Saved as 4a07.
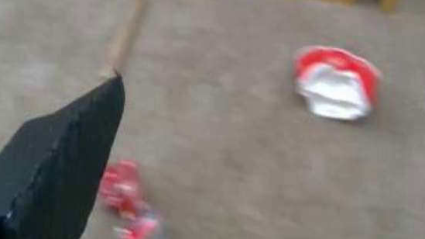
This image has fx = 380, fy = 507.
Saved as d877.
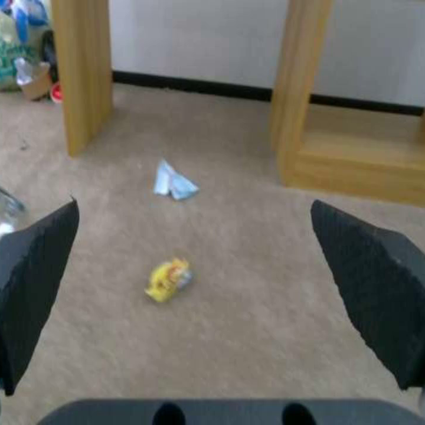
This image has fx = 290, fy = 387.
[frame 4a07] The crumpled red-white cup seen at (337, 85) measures one hundred forty-five millimetres across.
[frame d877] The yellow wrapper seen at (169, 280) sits five hundred sixty-nine millimetres from the camera.
